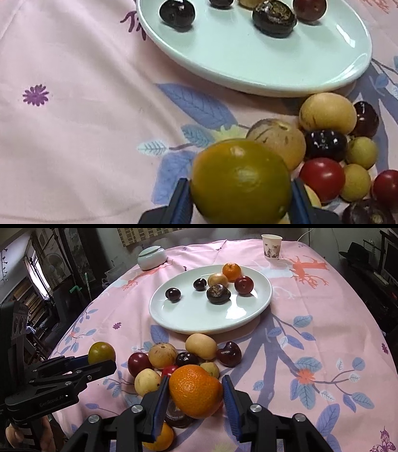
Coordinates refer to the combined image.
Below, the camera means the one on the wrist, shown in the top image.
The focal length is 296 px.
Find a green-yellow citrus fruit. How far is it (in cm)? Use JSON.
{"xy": [240, 193], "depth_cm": 10.0}
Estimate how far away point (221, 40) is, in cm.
29.3
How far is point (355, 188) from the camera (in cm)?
19.2
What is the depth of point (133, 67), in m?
0.250
